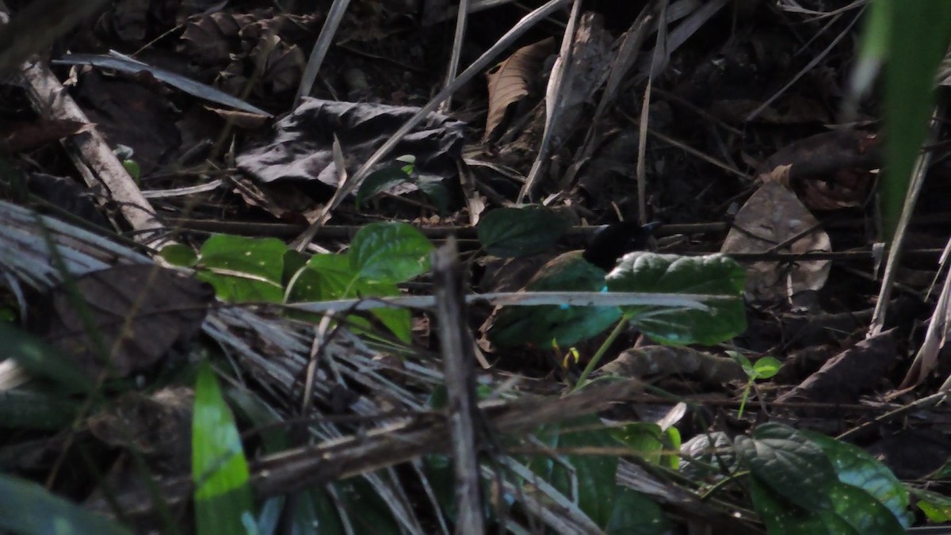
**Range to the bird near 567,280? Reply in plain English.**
Looks like 1.309 metres.

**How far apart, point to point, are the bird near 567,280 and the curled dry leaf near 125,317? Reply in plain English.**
It's about 0.485 metres.

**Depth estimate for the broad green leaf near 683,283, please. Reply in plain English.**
Somewhere near 1.194 metres.

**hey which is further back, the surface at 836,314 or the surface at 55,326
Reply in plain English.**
I'd go with the surface at 836,314.

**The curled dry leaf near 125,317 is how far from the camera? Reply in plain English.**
0.946 metres.

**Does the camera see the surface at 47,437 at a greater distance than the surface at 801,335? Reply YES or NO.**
NO

